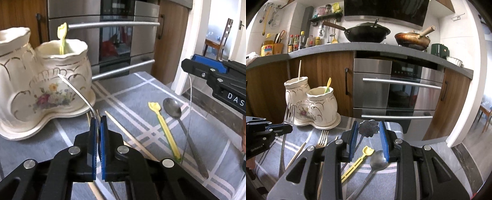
Prompt: Please verify whether the lens is less than 8 centimetres from the flowered holder at 28,81. (Y/N)
Response: N.

Prompt: Work out which of the surface at 79,159 and the grey checked cloth at 129,93 is closer to the camera.
Response: surface at 79,159

Prompt: Report the depth value at the surface at 8,47. [centimeters] Digits only.
Response: 10.5

Prompt: depth of the surface at 50,12
[centimeters] Digits only.
Response: 35.3

